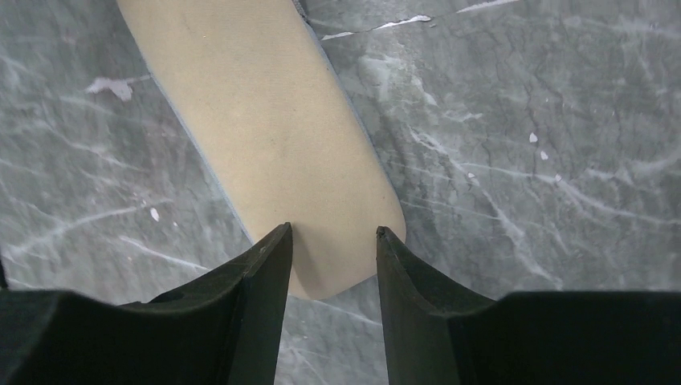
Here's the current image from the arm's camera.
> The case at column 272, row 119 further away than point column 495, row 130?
no
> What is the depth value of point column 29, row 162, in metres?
around 0.235 m
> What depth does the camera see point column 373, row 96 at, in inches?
around 7.4 in
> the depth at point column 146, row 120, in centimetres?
around 21.5 cm
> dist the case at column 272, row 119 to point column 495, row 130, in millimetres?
around 113 mm
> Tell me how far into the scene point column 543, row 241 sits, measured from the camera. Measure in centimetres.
around 18.3 cm
